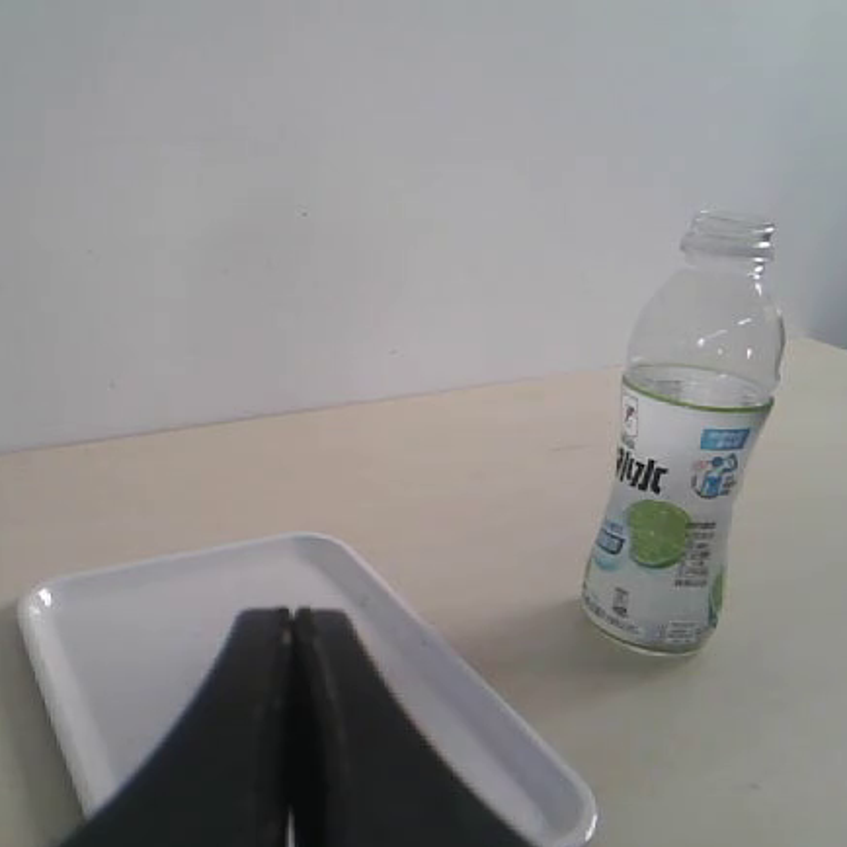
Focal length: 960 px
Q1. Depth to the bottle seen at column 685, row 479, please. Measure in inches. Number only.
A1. 18.5

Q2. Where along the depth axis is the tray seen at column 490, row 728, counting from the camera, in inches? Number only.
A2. 17.2

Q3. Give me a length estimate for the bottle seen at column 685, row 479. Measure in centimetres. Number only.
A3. 22.1

